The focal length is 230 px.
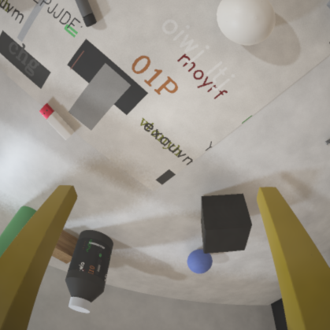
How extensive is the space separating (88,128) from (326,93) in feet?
0.812

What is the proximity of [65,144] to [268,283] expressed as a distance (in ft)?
1.640

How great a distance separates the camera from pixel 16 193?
0.294 meters

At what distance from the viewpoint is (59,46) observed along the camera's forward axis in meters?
0.172

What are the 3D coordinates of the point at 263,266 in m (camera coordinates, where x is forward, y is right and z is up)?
(0.383, 0.188, -0.199)

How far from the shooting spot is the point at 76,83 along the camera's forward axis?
19.3 cm

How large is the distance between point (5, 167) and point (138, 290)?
0.385 metres

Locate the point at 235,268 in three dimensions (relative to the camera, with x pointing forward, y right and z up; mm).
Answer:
(388, 130, -200)

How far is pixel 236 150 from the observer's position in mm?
230

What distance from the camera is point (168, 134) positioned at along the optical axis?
0.221m

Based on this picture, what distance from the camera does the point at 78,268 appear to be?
27.4 cm

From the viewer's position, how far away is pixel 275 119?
20.5 cm

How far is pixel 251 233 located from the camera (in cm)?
31.7

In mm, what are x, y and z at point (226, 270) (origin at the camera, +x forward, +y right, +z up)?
(391, 114, -203)

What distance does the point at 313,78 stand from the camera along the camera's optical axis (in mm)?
175
